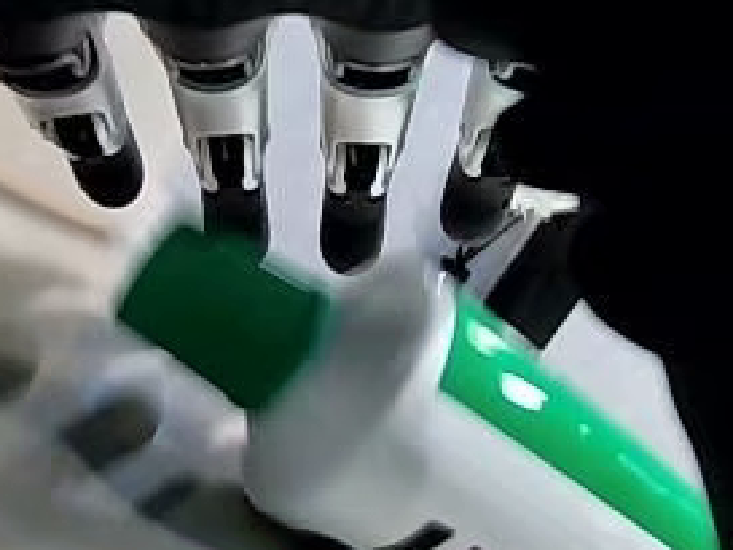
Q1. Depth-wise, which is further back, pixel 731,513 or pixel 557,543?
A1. Pixel 557,543.

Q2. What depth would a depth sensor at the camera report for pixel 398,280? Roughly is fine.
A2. About 0.13 metres.

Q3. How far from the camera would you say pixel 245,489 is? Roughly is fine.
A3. About 0.14 metres.

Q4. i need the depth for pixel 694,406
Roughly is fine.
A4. About 0.06 metres.

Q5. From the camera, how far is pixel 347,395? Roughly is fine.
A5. About 0.13 metres.

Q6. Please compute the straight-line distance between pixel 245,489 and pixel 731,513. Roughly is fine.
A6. About 0.09 metres.

